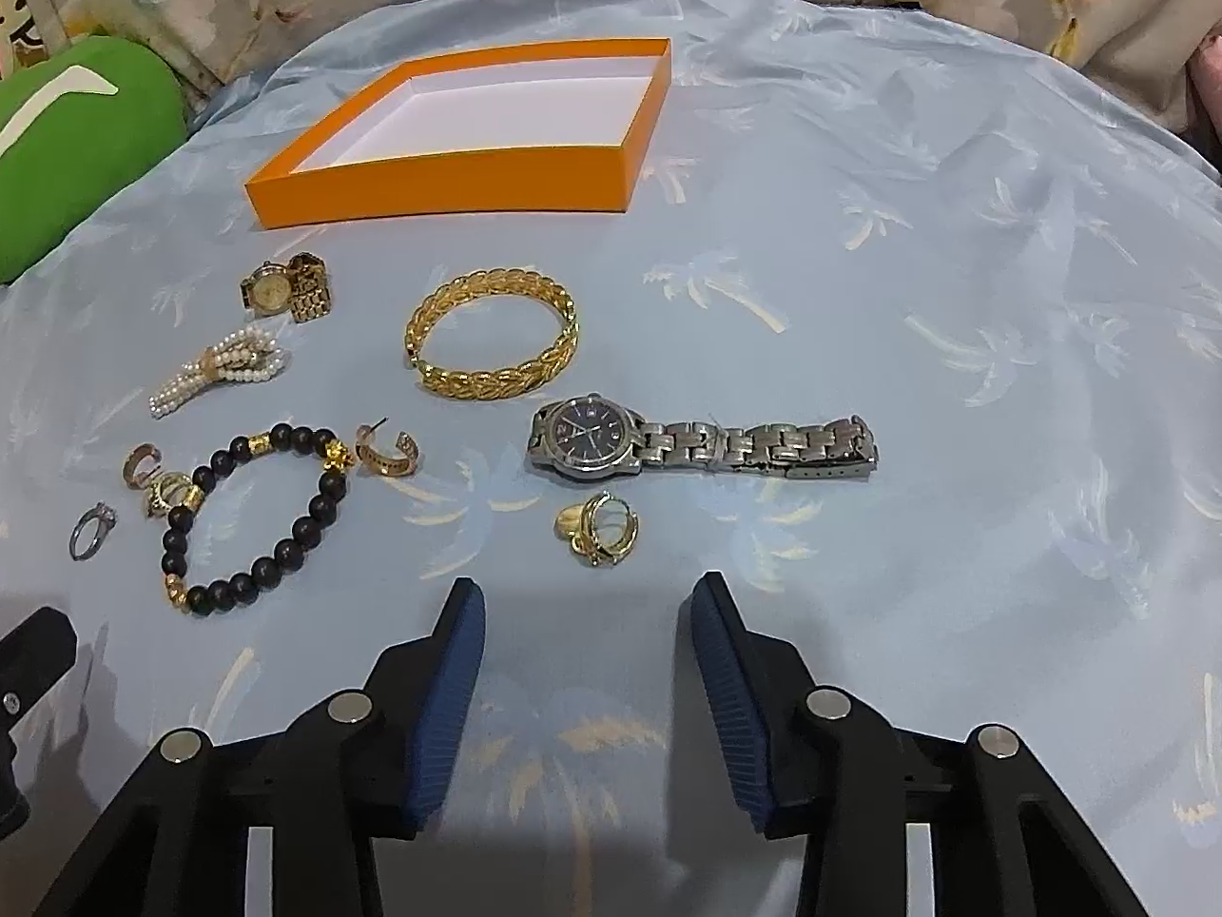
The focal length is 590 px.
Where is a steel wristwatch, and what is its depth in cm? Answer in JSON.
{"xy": [589, 438], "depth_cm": 15.3}
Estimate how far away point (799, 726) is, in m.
0.074
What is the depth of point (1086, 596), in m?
0.111
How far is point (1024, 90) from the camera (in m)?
0.296
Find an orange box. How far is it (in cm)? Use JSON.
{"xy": [541, 125], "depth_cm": 31.5}
